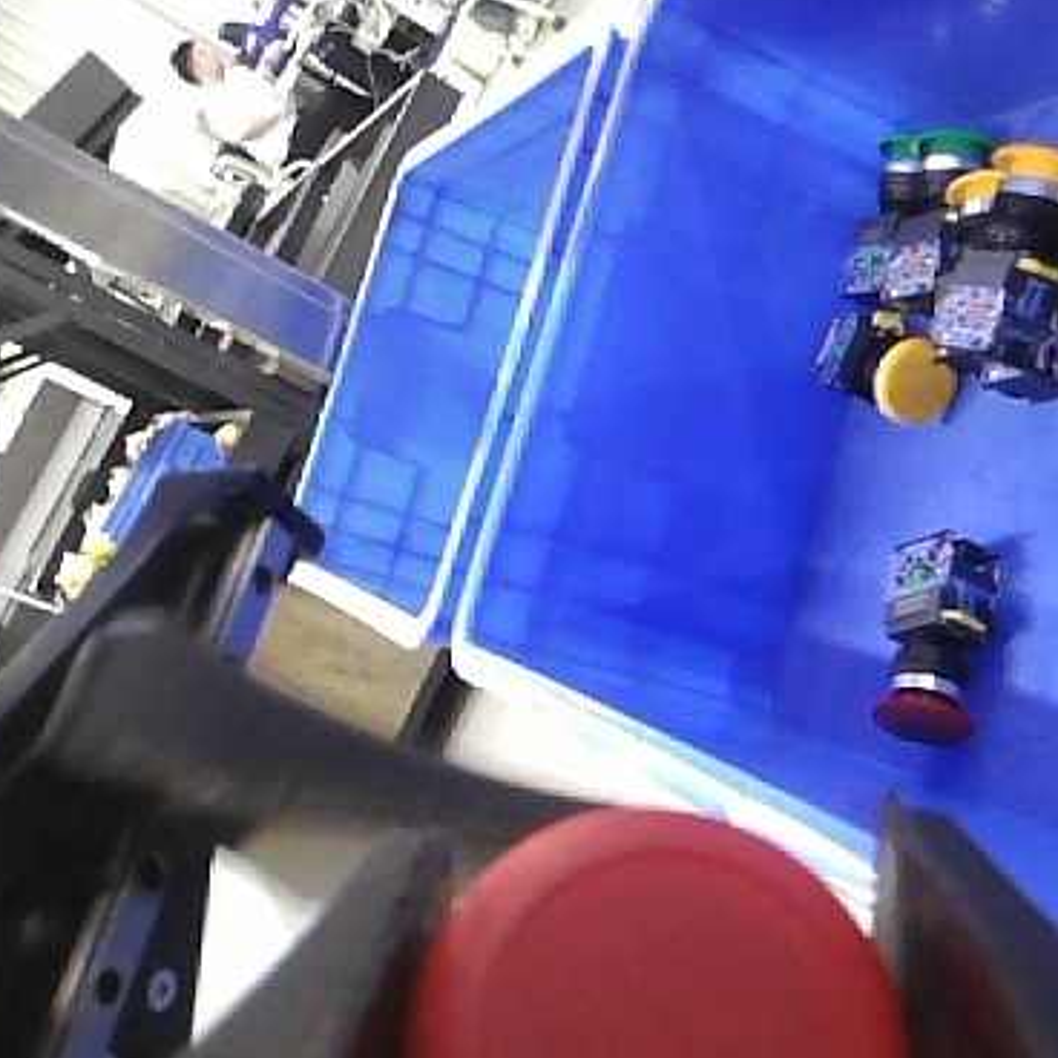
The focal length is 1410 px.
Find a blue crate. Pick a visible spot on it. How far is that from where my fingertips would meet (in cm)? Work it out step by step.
Where the fingertips would meet: at (674, 930), depth ≈ 11.7 cm
Blue crate: at (470, 242), depth ≈ 107.4 cm
Forward = object depth − fingertip depth = 107.4 − 11.7 = 95.7 cm
Right of the fingertips ≈ -13.0 cm
Down from the fingertips ≈ -25.9 cm
Total distance = √(forward² + right² + down²) = √(95.7² + (-13.0)² + (-25.9)²) = 100.0 cm
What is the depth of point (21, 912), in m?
0.177
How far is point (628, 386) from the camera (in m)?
0.641
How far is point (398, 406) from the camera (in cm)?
106.4
